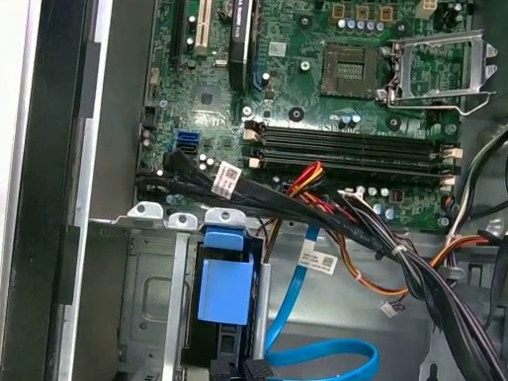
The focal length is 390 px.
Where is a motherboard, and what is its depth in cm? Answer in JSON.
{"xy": [270, 75], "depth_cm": 31.2}
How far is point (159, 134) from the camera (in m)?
0.314
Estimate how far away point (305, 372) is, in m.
0.317
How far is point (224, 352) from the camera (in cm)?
17.2
